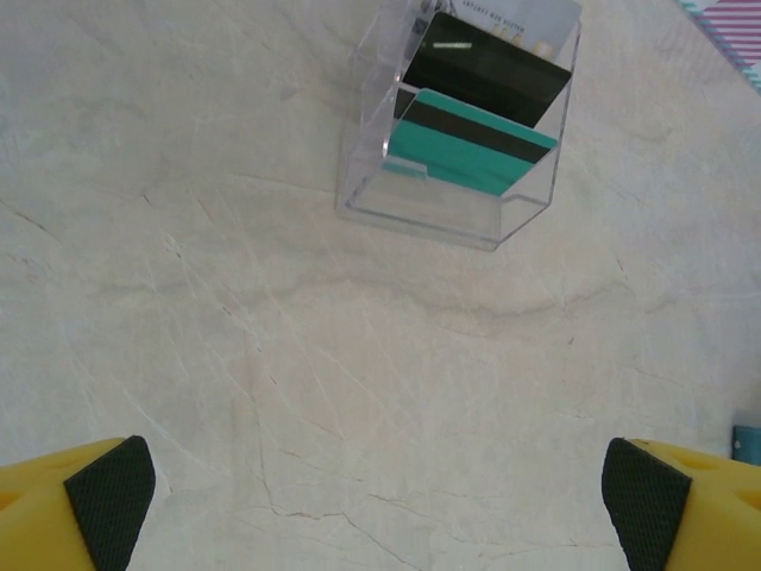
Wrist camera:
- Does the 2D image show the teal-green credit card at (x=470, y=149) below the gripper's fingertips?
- No.
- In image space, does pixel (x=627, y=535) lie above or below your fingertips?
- Below.
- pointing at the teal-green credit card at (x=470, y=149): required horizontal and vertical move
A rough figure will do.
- Right 50 millimetres / up 31 millimetres.
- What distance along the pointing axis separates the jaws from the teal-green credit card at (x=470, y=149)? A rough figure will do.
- Roughly 180 millimetres.
